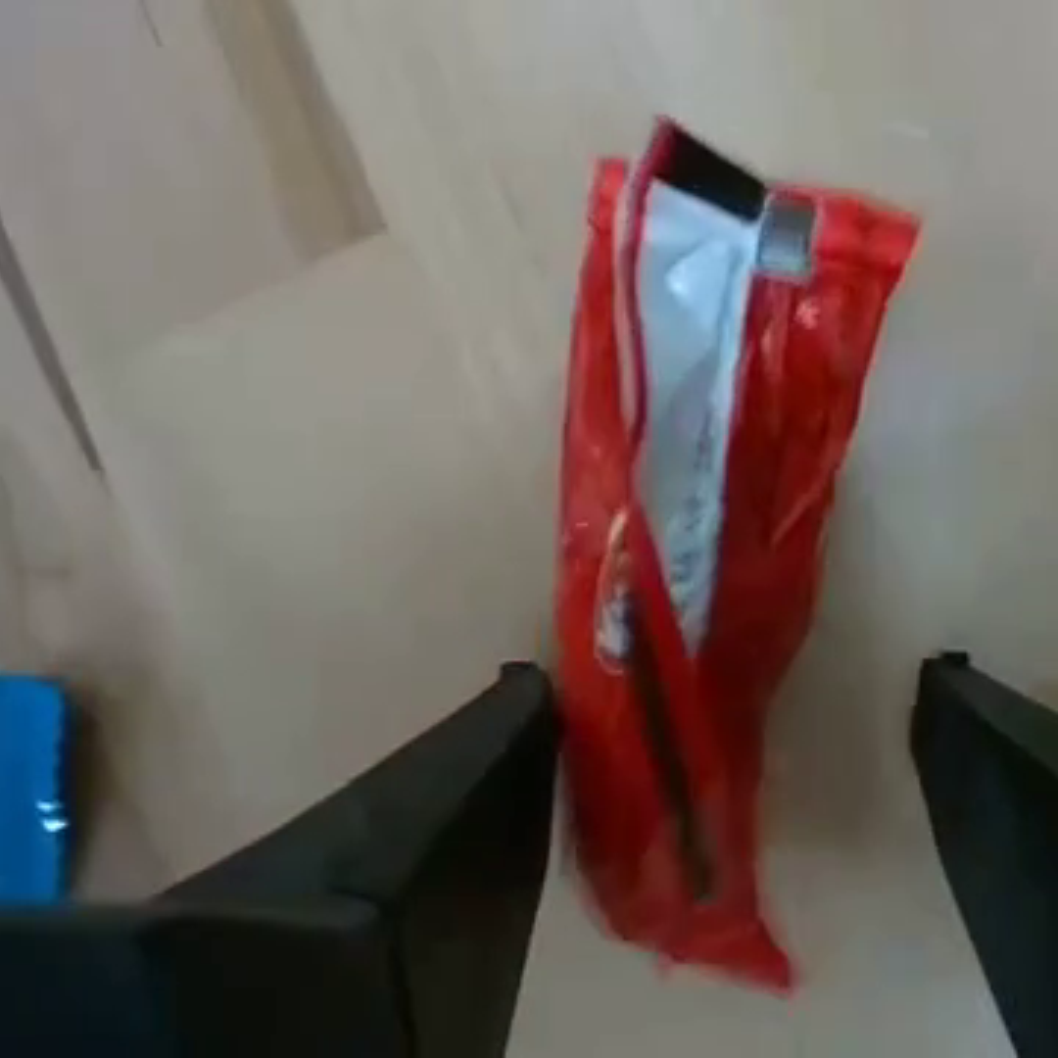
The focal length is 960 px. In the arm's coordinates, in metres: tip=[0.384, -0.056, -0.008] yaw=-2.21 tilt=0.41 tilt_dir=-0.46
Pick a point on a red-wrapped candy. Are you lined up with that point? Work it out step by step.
Red-wrapped candy: pixel (706, 530)
Where the gripper would land: (743, 704)
Error right in the image ~ -0.004 m
Error up in the image ~ 0.018 m
Image right, in the arm's axes = (cos(yaw), sin(yaw)) = (cos(-2.21), sin(-2.21)) = (-0.597, -0.803)
Image up, in the arm's axes = (-sin(yaw), cos(yaw)) = (0.803, -0.597)
Move = error right * image right + error up * image up = -0.004 * (-0.597, -0.803) + 0.018 * (0.803, -0.597) = (0.017, -0.008) m
New position = tip + move = (0.384, -0.056) + (0.017, -0.008) = (0.401, -0.064) m
Length of the move = sqrt(0.017**2 + (-0.008)**2) = 0.019 m
Lined up (within 0.02 m)? 0.019 < 0.02, so yes
